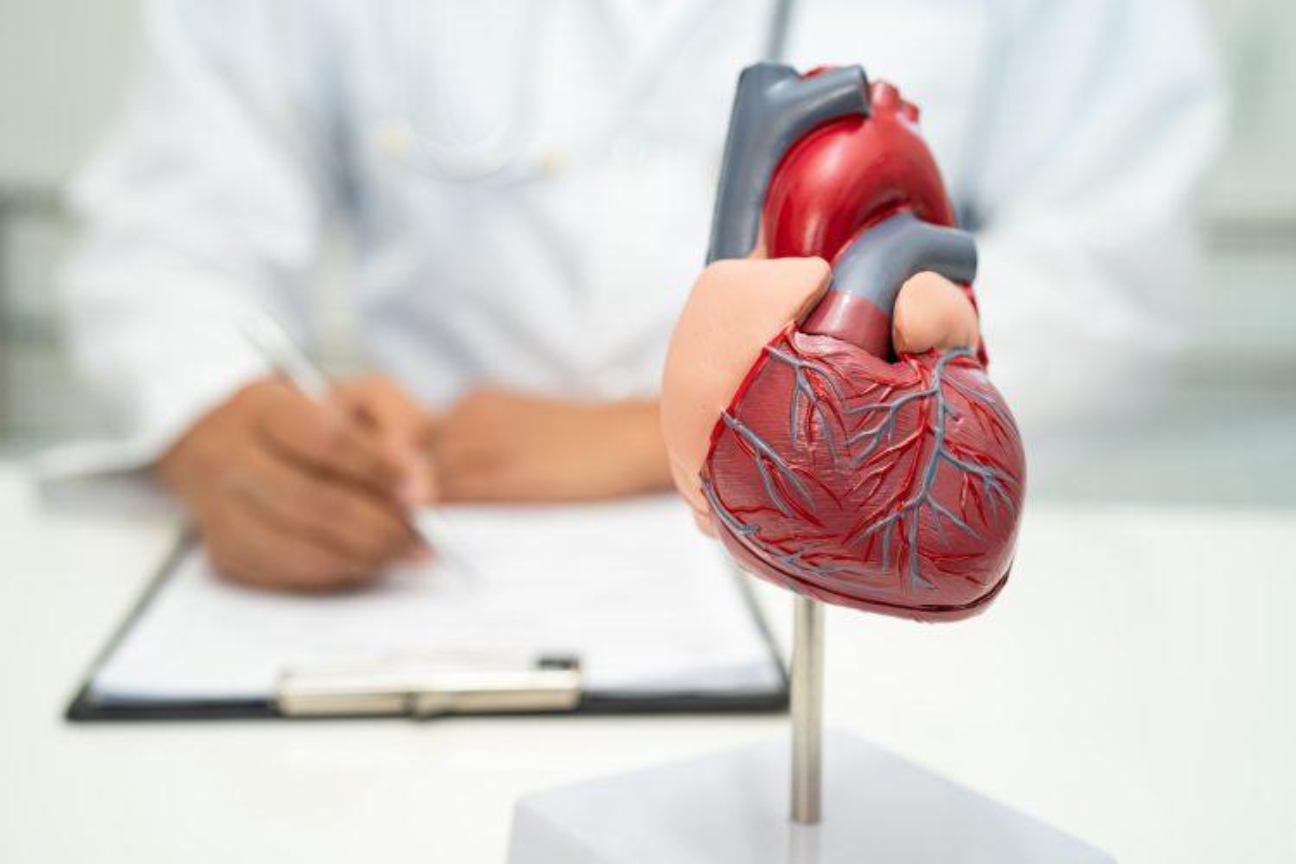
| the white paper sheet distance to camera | 682 millimeters. |
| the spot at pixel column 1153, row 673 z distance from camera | 651 millimeters. |
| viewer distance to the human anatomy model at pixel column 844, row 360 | 447 millimeters. |
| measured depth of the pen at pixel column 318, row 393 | 746 millimeters. |
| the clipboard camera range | 604 millimeters. |
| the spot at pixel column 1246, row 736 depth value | 607 millimeters. |
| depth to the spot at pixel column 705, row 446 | 457 millimeters. |
